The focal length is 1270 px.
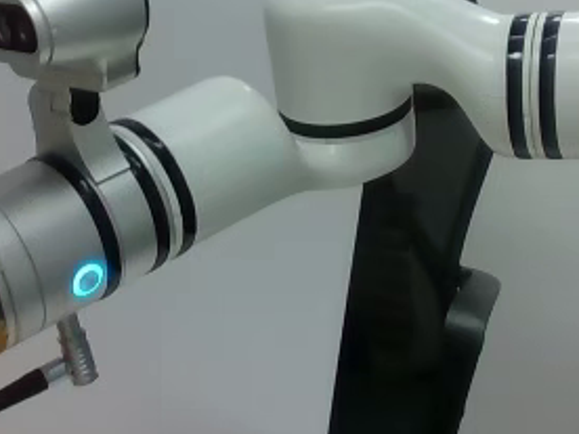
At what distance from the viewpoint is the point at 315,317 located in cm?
84.0

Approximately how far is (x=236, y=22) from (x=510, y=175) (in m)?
2.022

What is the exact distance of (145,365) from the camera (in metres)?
0.841

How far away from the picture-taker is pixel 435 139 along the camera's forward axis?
2.301 metres

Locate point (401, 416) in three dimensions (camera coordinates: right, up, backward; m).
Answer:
(0.173, -0.309, -2.038)

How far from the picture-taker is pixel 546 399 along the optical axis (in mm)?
2867

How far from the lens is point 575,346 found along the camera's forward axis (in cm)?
284.1

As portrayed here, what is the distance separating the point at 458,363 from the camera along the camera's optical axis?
1940 mm

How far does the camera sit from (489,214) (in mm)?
2783

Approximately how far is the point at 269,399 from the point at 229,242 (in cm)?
10.7

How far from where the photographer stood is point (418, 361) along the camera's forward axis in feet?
6.986

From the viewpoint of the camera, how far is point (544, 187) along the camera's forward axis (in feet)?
9.094

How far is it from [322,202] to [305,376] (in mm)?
115

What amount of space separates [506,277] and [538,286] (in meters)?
0.068

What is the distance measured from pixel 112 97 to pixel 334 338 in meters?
0.214

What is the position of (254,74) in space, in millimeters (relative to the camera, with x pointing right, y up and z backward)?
(-22, 92, -815)

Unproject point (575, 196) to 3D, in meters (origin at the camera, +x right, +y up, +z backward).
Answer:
(0.604, 0.047, -2.775)
